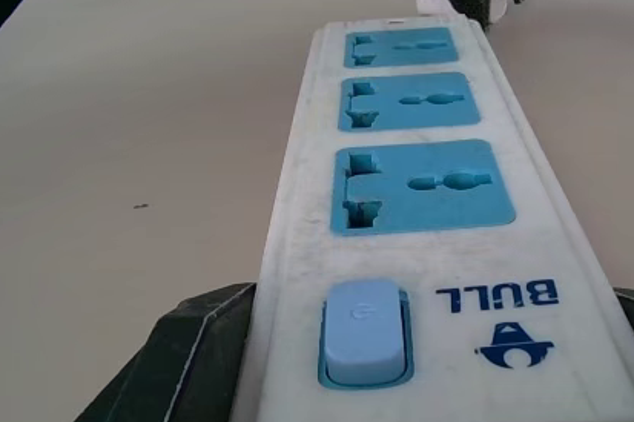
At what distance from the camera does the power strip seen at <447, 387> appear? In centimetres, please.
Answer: The depth is 7.5 cm.
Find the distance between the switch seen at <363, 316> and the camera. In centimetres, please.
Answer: Looks like 8.2 cm.
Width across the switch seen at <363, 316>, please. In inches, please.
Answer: Somewhere near 0.4 in.
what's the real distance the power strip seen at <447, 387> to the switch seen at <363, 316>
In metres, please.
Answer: 0.015 m or so.
